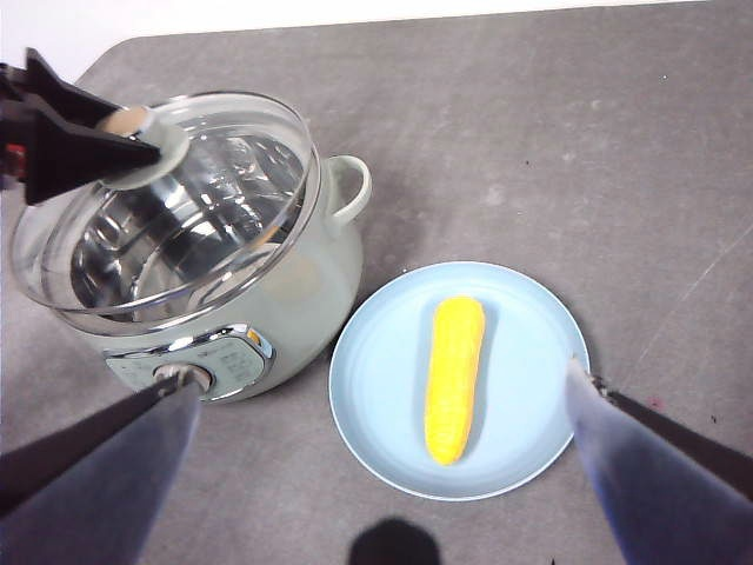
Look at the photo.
Question: If a divider were set up midway between the lid and the yellow corn, which compartment would the yellow corn end up in, from the camera's view: right or left?
Answer: Right

Question: Is the lid most distant from the right or left edge of the photo?
Answer: Right

Question: If the camera swivels sideways, in which direction, right or left, is the light-blue plate at (x=521, y=430) lost before it is ever centred?
Answer: Left

Question: In a list sorted by decreasing x-coordinate, would an object exactly at the image centre come before or after the light-blue plate at (x=521, y=430)?
Answer: After

